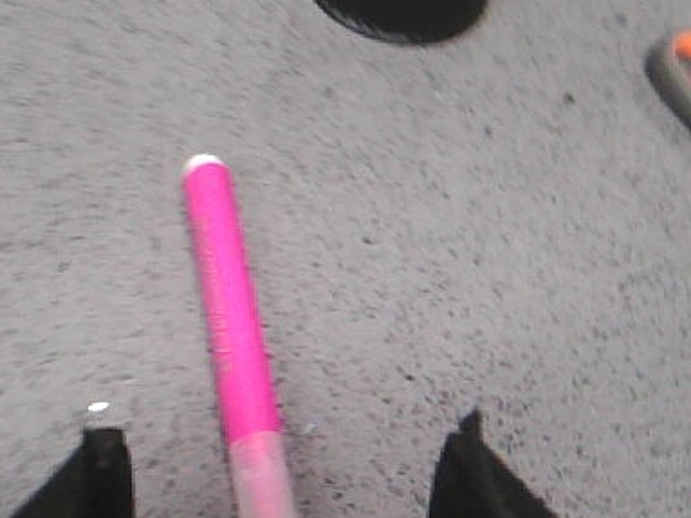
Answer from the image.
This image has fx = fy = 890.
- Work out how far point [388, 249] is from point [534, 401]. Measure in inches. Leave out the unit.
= 3
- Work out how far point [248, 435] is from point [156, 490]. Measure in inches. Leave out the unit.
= 1
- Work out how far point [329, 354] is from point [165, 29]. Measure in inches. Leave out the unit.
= 6
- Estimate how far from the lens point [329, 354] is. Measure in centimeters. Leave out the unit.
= 28
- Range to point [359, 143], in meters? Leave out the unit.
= 0.32
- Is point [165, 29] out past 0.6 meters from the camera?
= No
